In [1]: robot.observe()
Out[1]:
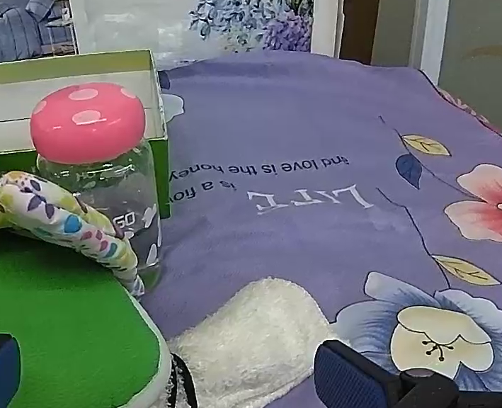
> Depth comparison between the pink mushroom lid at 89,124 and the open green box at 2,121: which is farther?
the open green box
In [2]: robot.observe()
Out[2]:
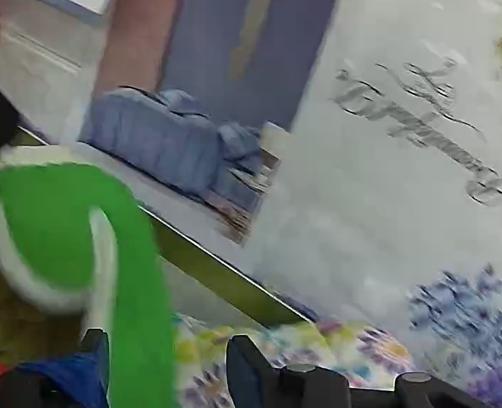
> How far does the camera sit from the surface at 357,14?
roughly 0.309 m
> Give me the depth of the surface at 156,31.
roughly 0.387 m
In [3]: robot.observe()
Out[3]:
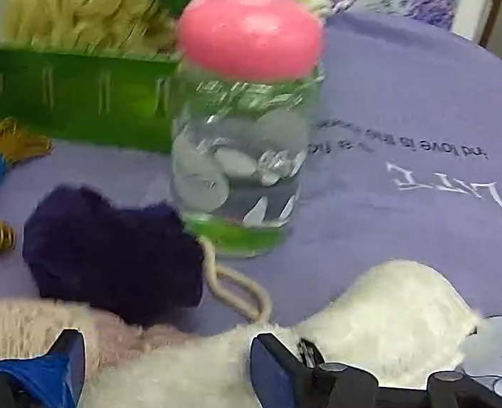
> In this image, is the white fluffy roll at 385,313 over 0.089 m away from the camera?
yes
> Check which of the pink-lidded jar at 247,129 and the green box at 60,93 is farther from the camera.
the green box
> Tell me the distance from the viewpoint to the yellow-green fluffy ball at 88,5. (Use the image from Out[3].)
roughly 0.333 m
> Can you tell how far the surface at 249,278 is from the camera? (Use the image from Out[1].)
roughly 0.343 m
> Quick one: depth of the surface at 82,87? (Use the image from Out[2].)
roughly 0.432 m
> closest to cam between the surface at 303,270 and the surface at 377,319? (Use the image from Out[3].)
the surface at 377,319
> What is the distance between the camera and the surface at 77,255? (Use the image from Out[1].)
roughly 0.233 m
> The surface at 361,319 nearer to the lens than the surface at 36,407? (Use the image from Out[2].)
no
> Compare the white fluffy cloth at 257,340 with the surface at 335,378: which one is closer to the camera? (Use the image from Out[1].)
the surface at 335,378
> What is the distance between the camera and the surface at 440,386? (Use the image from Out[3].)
roughly 0.083 m
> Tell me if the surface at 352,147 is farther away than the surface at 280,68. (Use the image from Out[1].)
no
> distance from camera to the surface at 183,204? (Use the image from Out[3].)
roughly 0.267 m
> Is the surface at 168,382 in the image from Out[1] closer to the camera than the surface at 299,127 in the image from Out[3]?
yes
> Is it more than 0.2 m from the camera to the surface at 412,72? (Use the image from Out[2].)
yes
